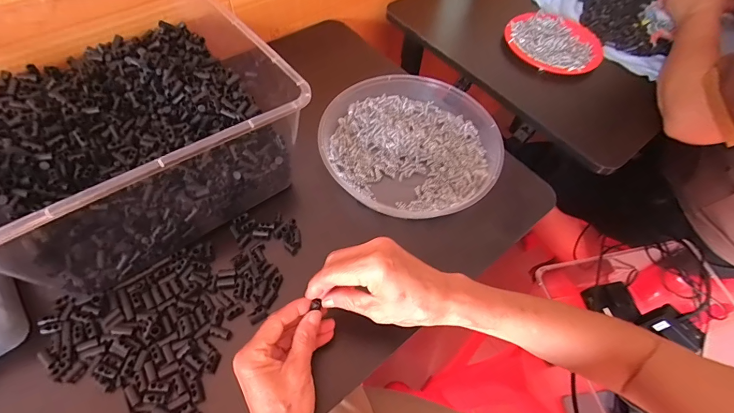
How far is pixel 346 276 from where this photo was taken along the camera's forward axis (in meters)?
0.29

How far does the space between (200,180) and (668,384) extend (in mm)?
454

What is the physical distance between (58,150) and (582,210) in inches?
34.73

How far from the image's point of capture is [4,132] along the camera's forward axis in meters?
0.37

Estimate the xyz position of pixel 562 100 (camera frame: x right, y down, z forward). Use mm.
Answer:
(341, -186, 634)

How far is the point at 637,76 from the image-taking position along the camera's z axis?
2.065 ft

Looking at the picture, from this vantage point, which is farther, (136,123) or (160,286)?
(136,123)

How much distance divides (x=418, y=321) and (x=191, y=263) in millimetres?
248

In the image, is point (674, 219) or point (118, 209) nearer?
point (118, 209)

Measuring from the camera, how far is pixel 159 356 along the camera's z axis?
33.7cm

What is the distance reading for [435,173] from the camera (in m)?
0.47

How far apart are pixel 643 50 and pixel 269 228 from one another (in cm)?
69.8

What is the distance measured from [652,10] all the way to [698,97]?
0.34m

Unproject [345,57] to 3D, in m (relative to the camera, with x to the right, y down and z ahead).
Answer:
(-0.040, -0.269, 0.655)

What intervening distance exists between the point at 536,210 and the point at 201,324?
16.43 inches

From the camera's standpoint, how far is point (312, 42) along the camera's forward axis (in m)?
0.65

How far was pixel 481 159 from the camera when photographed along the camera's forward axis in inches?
19.19

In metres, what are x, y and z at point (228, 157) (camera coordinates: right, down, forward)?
(-0.150, -0.054, 0.394)

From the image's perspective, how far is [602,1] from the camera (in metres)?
0.71

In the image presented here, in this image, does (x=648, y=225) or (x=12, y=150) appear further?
(x=648, y=225)

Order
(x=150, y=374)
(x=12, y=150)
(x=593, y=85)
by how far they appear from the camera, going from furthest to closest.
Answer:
1. (x=593, y=85)
2. (x=12, y=150)
3. (x=150, y=374)

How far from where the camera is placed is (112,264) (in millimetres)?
353

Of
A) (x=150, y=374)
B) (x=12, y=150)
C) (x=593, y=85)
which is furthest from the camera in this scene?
(x=593, y=85)
